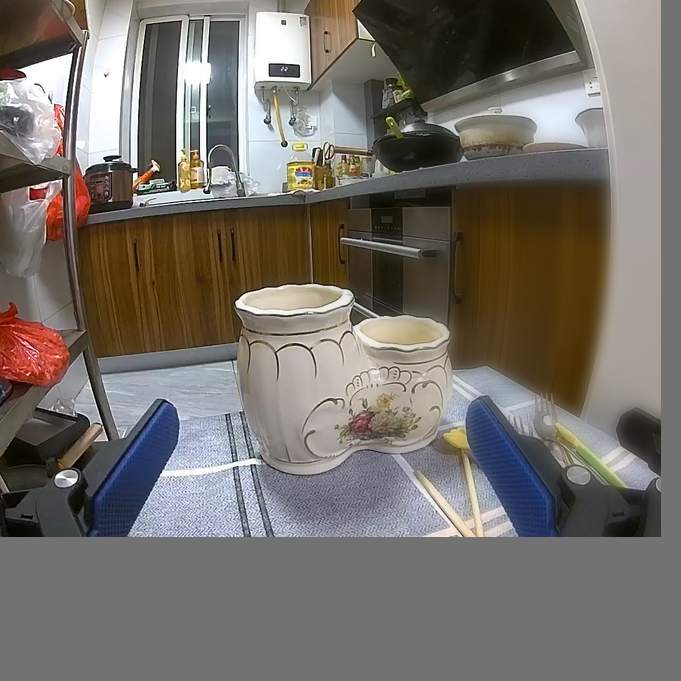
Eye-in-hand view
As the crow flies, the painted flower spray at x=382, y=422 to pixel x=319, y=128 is 2212 mm.
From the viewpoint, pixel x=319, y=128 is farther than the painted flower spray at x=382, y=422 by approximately 1953 mm.
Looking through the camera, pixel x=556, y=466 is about 65 mm away.
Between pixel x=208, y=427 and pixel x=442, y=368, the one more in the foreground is pixel x=442, y=368.
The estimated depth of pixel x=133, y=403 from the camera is 1226 mm.
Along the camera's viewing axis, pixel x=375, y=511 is 196 mm out.
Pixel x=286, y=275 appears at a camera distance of 1716 mm.
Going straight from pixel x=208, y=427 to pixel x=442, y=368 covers 218 mm.
